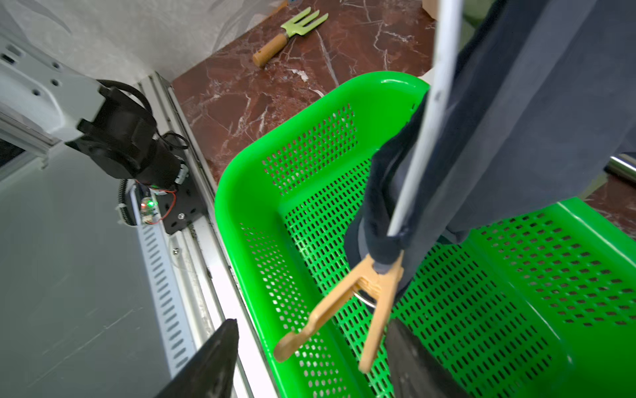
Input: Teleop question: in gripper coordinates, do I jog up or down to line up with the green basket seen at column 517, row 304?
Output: Down
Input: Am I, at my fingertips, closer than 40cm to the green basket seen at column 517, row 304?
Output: Yes
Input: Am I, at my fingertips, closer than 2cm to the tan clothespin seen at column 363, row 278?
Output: No
